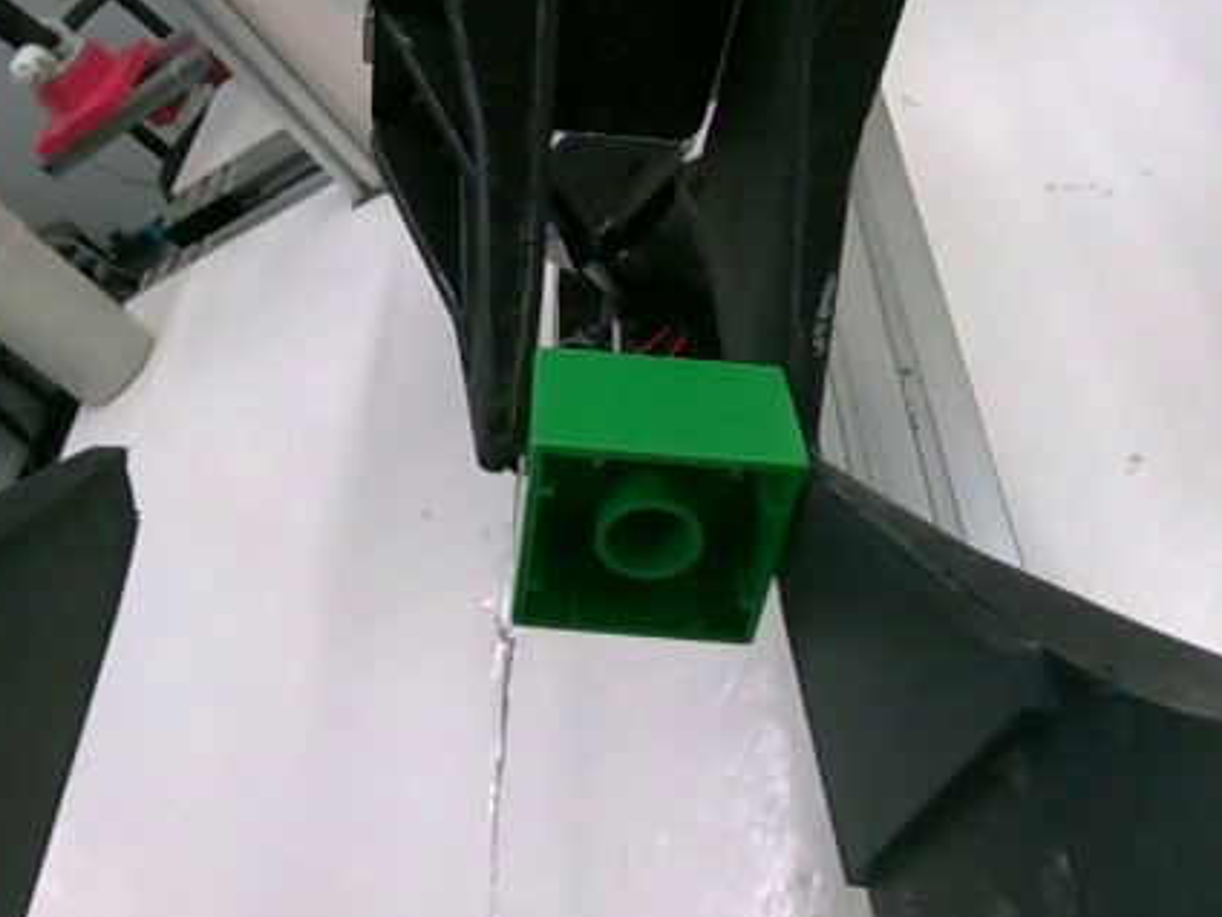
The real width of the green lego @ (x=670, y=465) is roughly 0.030 m.
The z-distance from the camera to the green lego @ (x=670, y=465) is 0.129 m.
